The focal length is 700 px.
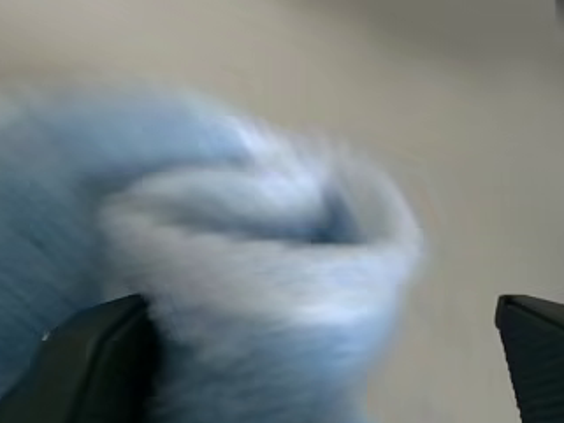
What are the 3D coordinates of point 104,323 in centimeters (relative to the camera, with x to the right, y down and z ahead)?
(-2.0, 1.2, 7.5)

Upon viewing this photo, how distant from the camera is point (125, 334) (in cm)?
7.5

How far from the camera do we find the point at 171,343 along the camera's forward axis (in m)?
0.081

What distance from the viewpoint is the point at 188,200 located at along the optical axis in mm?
90

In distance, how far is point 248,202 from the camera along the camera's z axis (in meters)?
0.089

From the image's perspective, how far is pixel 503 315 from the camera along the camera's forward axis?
0.095 meters

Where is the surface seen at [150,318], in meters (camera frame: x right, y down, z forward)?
(-0.016, 0.013, 0.081)

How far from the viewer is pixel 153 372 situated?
8.1 centimetres

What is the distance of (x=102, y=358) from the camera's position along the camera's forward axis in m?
0.071

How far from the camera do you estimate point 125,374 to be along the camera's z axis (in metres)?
0.074

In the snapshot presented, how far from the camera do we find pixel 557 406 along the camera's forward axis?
8.4cm
